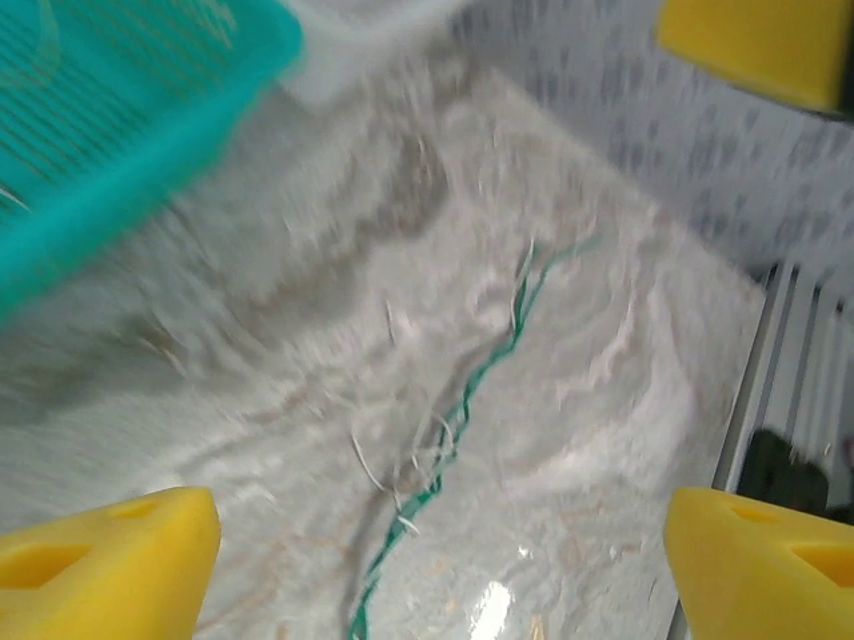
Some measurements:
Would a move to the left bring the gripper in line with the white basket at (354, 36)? Yes.
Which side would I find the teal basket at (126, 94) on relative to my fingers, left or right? Left, that's it.
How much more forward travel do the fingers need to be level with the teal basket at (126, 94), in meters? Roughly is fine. Approximately 0.30 m.
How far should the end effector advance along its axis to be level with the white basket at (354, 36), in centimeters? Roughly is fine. The white basket at (354, 36): 26 cm.
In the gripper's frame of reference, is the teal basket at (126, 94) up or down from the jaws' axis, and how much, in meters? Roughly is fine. The gripper's vertical error to the teal basket at (126, 94), expressed in its own frame, is 0.06 m up.
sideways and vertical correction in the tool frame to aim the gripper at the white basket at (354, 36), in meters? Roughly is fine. Move the gripper 0.05 m left and 0.09 m up.
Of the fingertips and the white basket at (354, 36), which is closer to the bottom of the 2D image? The fingertips are nearer the bottom of the 2D image than the white basket at (354, 36).
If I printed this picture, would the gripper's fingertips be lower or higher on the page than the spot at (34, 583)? The gripper's fingertips are higher in the picture.
